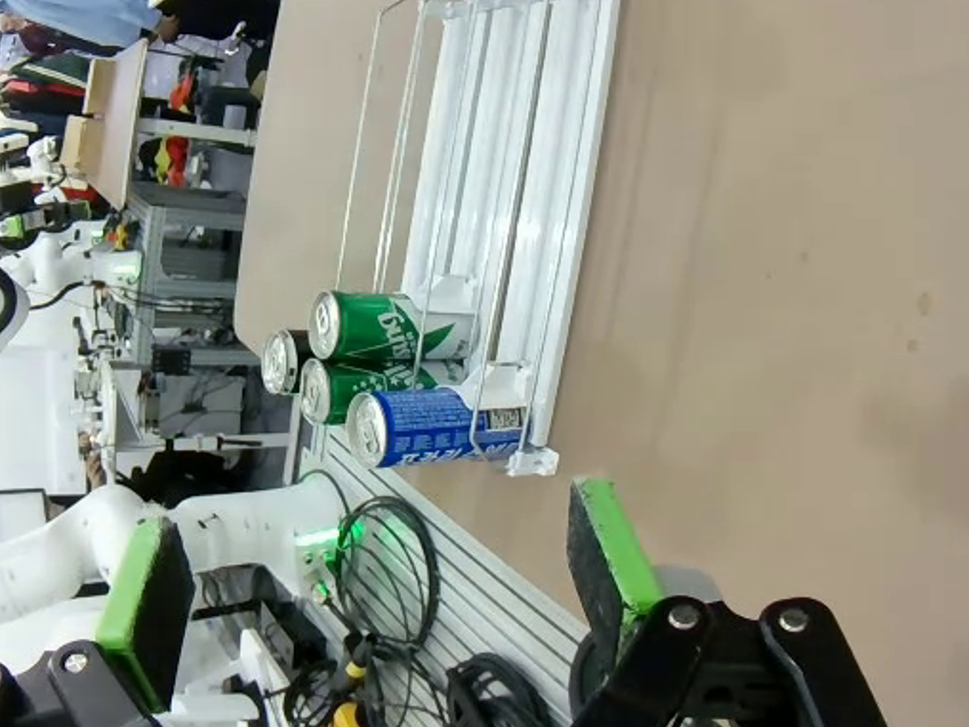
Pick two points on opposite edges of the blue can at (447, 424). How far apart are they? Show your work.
Actual span ≈ 13.0 cm
Opposite edges: (348, 431), (523, 420)
Apparent span = sqrt((523 - 348)^2 + (431 - 420)^2) = 175 px
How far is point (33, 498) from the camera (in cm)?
118.6
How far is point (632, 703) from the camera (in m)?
0.082
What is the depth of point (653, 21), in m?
0.439
